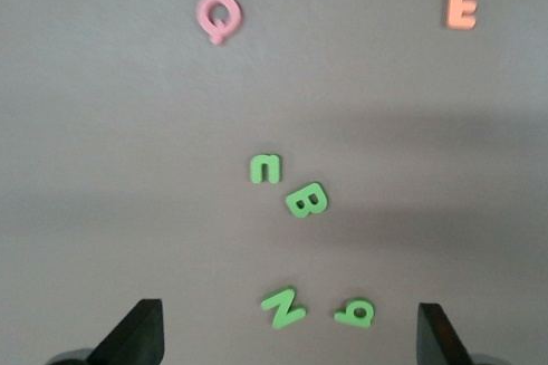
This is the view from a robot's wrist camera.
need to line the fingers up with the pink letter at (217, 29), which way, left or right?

Left

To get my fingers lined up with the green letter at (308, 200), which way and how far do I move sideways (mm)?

2 mm right

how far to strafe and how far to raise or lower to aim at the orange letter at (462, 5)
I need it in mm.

122 mm right; 167 mm up

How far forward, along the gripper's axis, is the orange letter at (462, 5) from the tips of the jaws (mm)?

Approx. 187 mm

